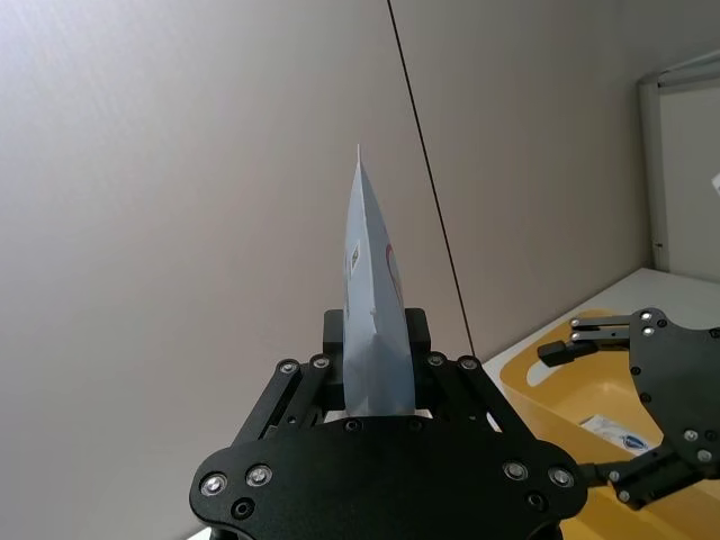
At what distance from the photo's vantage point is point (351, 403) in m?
0.142

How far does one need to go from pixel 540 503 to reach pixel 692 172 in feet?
2.705

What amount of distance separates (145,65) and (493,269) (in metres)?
0.537

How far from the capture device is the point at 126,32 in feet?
1.369

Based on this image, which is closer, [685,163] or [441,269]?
[441,269]

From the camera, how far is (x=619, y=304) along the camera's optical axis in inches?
30.38

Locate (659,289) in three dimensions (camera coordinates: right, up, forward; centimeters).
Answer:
(53.0, -3.2, 77.1)

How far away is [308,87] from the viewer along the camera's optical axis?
0.504m

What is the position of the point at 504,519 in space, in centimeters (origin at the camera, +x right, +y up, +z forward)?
(3.1, -5.2, 9.2)

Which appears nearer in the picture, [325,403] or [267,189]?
[325,403]

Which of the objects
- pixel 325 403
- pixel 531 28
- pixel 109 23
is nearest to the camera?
pixel 325 403

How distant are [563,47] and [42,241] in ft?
2.341

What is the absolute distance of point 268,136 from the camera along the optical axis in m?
0.498

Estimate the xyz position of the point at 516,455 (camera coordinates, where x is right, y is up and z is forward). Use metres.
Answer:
(0.039, -0.045, 0.107)

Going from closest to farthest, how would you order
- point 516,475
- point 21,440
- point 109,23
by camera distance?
point 516,475
point 109,23
point 21,440

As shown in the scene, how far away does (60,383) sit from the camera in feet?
1.494

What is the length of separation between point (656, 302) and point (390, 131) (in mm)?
551

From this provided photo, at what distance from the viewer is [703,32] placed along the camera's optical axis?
0.764 metres

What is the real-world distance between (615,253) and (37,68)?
2.917 feet

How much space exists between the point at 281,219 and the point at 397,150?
0.579ft

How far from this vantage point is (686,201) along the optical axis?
742 mm

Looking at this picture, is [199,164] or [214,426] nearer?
[199,164]

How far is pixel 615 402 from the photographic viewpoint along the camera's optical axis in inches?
22.84
